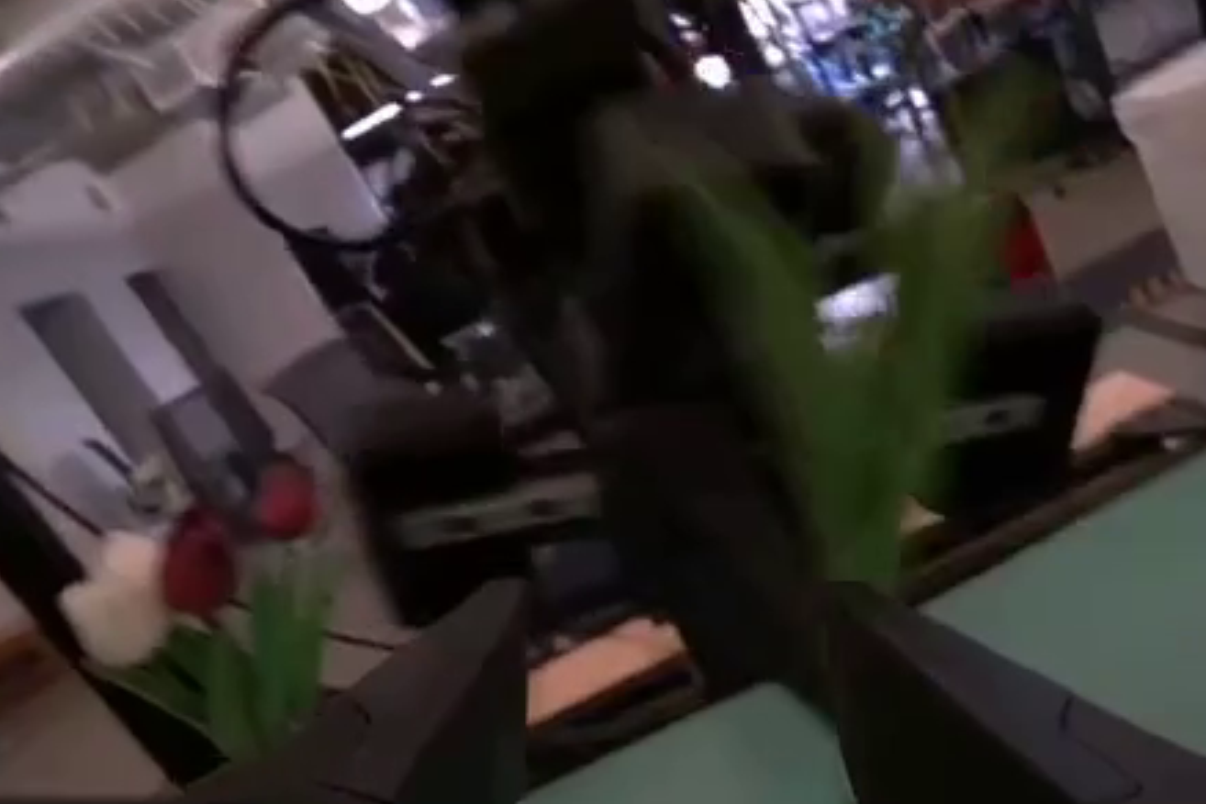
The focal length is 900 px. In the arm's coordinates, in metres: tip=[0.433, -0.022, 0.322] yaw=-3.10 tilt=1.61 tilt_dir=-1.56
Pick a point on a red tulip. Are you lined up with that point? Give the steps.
Red tulip: pixel (196, 552)
Where the gripper would land if lowered vertically: below the picture
Offset right in the picture ≈ -0.216 m
Offset up in the picture ≈ 0.264 m
Picture right, in the arm's axes = (cos(yaw), sin(yaw)) = (cos(-3.10), sin(-3.10)) = (-0.999, -0.042)
Picture up, in the arm's axes = (-sin(yaw), cos(yaw)) = (0.042, -0.999)
Move = offset right * picture right + offset up * picture up = -0.216 * (-0.999, -0.042) + 0.264 * (0.042, -0.999) = (0.227, -0.255) m
New position = tip + move = (0.433, -0.022) + (0.227, -0.255) = (0.660, -0.277) m
Distance to move = sqrt(0.227^2 + (-0.255)^2) = 0.341 m
Lined up (within 0.02 m)? 0.341 >= 0.02, so no
